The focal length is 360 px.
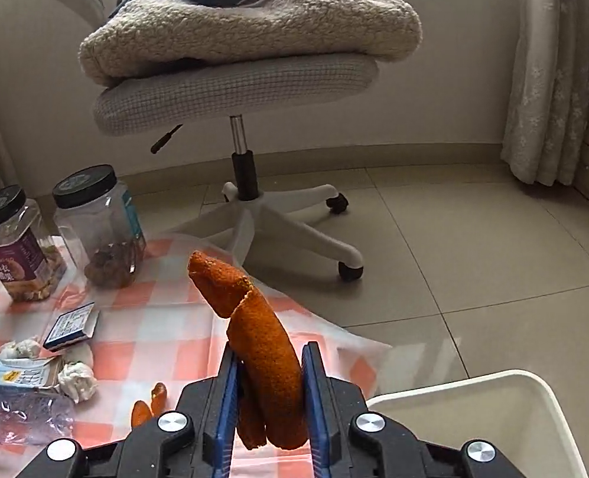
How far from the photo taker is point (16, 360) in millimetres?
327

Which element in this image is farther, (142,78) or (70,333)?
(142,78)

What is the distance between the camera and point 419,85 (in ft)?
3.93

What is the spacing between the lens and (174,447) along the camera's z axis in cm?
6.7

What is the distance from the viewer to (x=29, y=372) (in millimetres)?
321

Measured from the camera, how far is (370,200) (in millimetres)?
1142

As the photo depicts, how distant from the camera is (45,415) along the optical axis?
0.838 ft

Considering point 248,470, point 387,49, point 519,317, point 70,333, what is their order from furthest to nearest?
point 519,317 > point 387,49 > point 70,333 > point 248,470

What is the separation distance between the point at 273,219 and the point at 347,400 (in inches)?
30.00

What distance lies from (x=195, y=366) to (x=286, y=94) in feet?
1.26

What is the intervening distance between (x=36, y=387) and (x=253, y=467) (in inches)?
9.72

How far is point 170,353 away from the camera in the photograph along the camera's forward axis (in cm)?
37.5

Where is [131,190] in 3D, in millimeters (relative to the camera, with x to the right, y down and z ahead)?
(-637, -200, 1326)

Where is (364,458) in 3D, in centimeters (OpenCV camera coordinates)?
(1.6, 4.8, 6.9)

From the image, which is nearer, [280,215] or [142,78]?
[142,78]

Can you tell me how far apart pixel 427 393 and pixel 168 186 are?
125.7 cm

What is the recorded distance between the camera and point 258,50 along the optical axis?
477 millimetres

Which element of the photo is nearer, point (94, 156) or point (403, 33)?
point (403, 33)

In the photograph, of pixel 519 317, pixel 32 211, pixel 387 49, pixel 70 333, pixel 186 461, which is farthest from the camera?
pixel 519 317

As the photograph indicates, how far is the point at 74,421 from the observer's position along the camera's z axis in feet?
0.96

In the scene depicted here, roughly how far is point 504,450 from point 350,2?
65.1 centimetres

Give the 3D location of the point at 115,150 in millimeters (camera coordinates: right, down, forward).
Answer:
(-672, -349, 1240)

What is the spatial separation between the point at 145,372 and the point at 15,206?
303 millimetres
